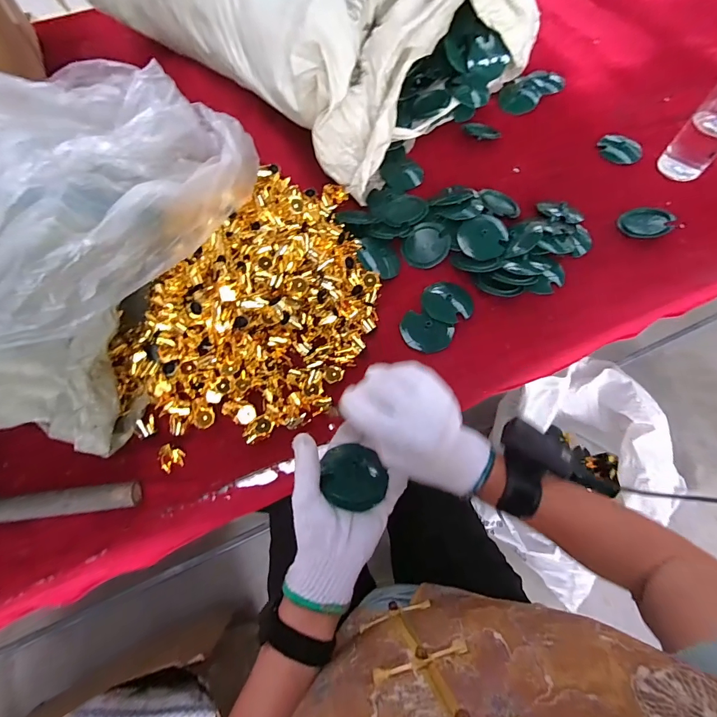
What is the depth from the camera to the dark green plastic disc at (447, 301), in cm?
56.9
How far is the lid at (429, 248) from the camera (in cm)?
60.2
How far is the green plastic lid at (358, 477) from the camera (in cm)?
42.7
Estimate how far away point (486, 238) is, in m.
0.614
